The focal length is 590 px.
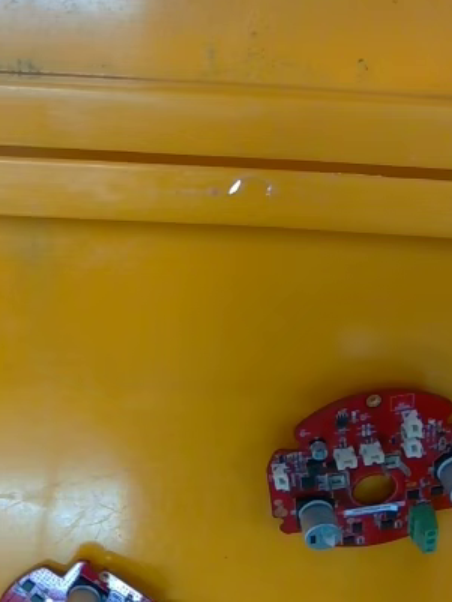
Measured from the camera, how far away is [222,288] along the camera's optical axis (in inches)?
9.19

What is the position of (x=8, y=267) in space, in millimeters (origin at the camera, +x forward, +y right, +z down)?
(223, -84, -13)

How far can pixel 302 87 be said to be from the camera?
21.5cm

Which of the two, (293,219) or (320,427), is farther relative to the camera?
(320,427)

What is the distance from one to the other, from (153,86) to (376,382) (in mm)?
146

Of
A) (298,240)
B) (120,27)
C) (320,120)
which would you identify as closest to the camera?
(320,120)

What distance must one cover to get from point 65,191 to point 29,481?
0.15 metres

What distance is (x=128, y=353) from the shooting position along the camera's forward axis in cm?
23.8

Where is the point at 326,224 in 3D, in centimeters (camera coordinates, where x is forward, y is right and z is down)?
(16.5, 2.7, -2.0)

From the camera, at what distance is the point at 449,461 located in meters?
0.25

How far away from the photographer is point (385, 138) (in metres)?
0.16

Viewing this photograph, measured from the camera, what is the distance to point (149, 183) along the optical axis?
0.514ft

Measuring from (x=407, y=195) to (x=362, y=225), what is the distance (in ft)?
0.04

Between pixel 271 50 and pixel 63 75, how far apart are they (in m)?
0.07

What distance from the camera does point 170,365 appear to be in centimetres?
24.2

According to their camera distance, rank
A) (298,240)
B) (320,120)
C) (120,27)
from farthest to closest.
(298,240), (120,27), (320,120)

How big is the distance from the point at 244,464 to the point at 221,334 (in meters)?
0.06

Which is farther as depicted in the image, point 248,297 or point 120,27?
point 248,297

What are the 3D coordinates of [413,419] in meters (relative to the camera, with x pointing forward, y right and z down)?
(0.238, 0.075, 0.048)

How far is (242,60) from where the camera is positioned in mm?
211

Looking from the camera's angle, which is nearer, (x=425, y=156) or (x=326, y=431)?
(x=425, y=156)

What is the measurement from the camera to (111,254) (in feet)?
0.74

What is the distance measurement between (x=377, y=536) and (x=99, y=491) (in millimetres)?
132
